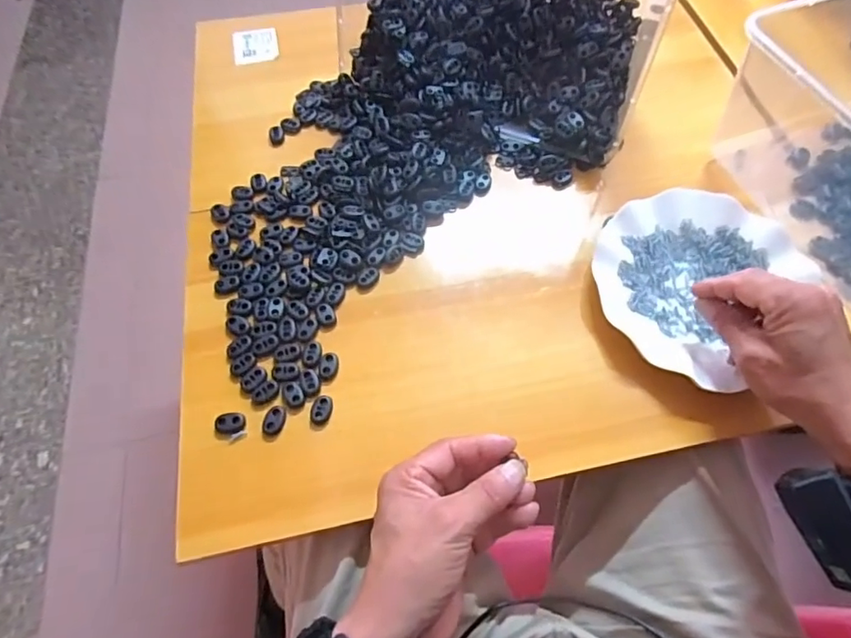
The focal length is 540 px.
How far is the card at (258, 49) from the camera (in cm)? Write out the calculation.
Opposite edges: (232, 49), (278, 44)
Actual size ≈ 5.4 cm
Size in the image = sqrt((278 - 232)^2 + (49 - 44)^2) = 46 px
Depth = focal length * actual size / size in the image = 540 * 5.4 / 46 = 63.4 cm
